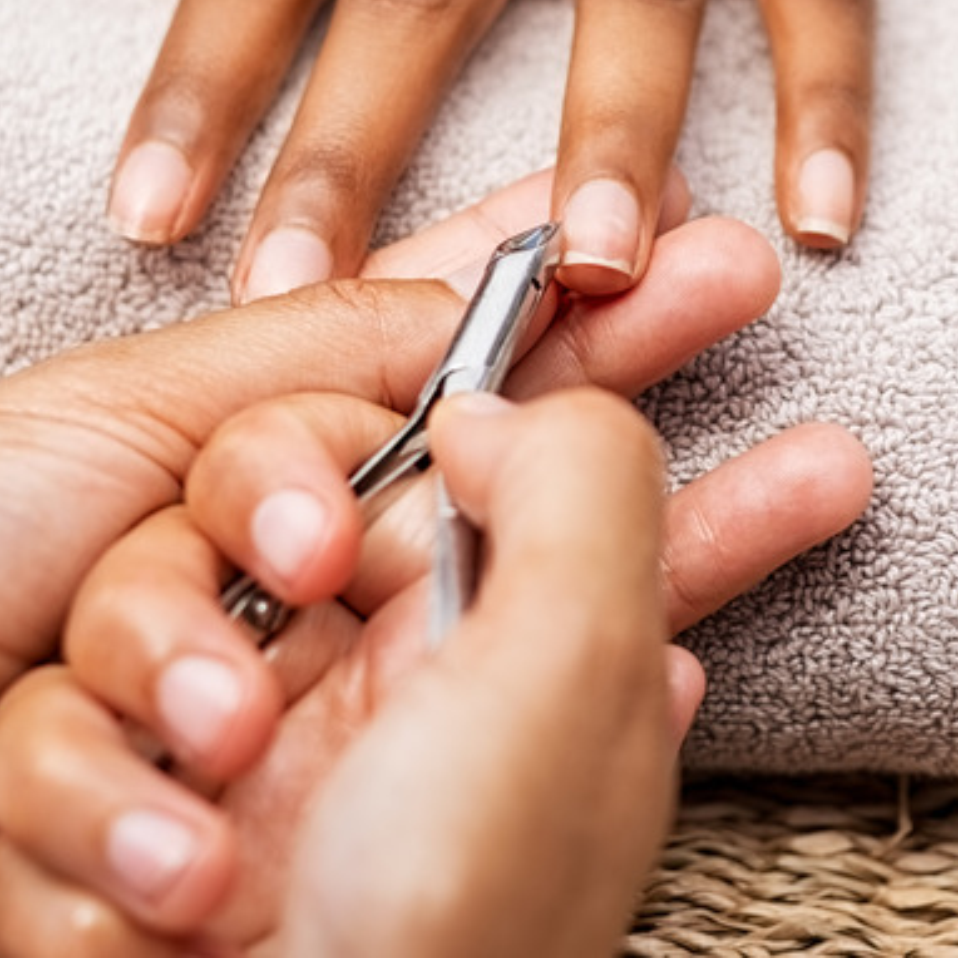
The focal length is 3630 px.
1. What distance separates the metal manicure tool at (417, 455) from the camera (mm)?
I'd say 508 millimetres.
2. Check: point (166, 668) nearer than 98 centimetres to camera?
yes
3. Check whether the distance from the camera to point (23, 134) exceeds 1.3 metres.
no
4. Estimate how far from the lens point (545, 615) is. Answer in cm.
45.0 centimetres.
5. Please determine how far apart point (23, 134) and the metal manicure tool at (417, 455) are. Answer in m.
0.104 metres
